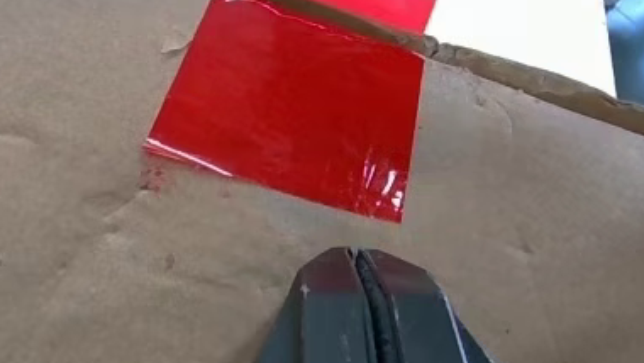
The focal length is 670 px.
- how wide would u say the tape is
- 4.5 cm
